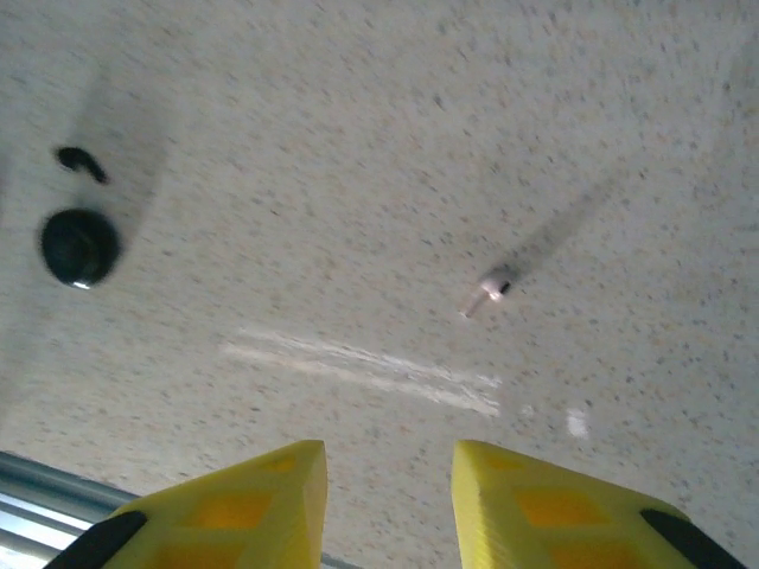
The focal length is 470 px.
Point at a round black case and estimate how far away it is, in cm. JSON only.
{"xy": [80, 247], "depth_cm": 27.6}
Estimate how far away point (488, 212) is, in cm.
22.8
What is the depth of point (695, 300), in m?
0.213
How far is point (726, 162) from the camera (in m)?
0.197
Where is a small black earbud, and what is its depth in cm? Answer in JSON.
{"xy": [81, 164], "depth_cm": 27.8}
